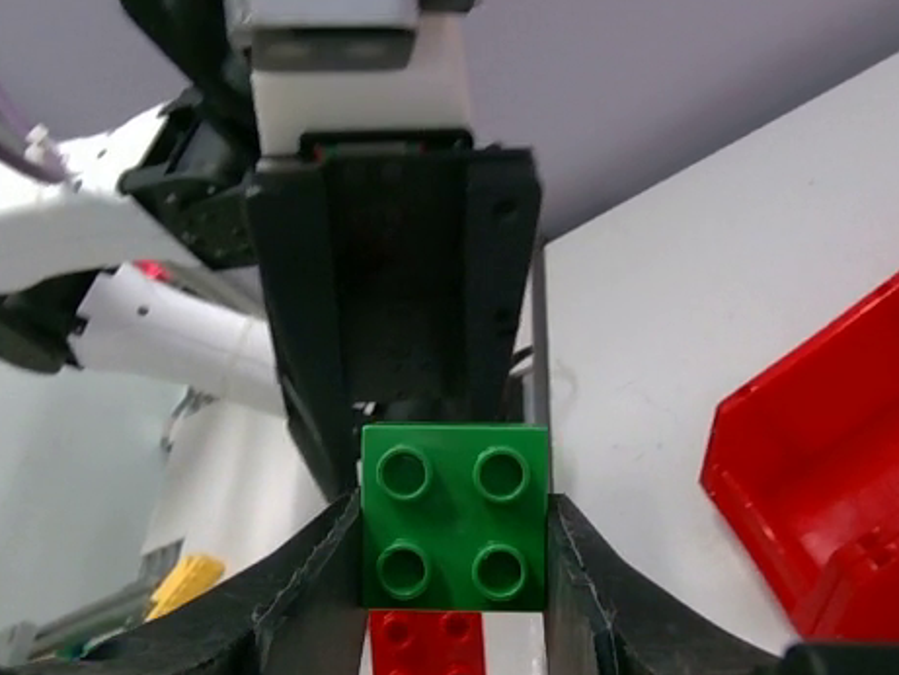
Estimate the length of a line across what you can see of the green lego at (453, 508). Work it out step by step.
True size ≈ 3.2 cm
Endpoints: (453, 424), (453, 609)
Size in the image = 609 - 424 = 185 px
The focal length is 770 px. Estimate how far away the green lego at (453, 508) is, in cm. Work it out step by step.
Distance = focal length · true size / size in the image = 770 · 3.2 / 185 = 13.3 cm
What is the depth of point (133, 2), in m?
0.242
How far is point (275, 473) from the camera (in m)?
0.854
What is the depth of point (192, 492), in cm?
96.1
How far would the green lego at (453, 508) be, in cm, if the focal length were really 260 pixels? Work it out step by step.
Distance = focal length · true size / size in the image = 260 · 3.2 / 185 = 4.5 cm
